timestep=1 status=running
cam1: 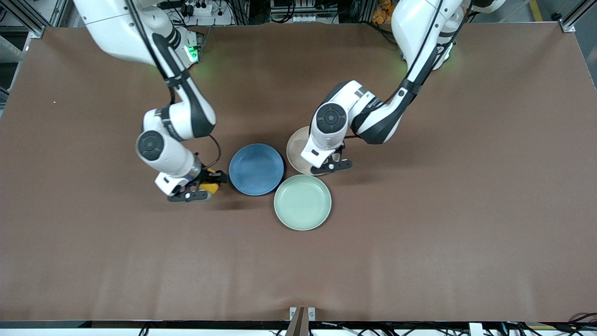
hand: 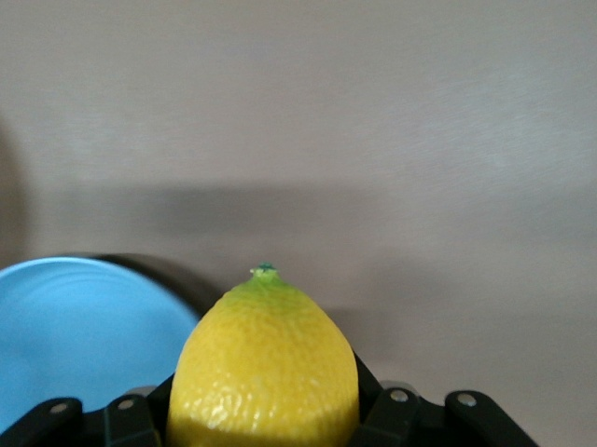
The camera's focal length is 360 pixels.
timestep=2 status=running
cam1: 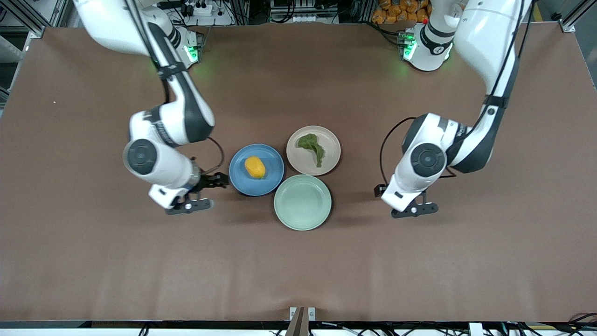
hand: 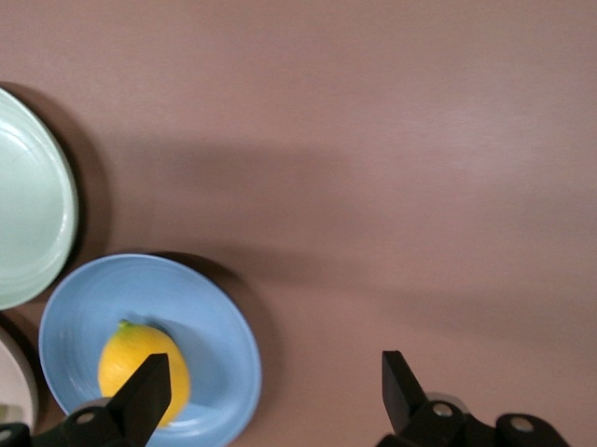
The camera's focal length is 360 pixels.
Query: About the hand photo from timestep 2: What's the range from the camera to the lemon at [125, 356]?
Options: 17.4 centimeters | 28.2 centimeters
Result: 28.2 centimeters
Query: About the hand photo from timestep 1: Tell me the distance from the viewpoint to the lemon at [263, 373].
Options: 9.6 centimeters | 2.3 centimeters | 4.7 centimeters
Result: 9.6 centimeters
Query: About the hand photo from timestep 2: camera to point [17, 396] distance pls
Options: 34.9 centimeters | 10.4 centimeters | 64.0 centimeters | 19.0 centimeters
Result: 34.9 centimeters
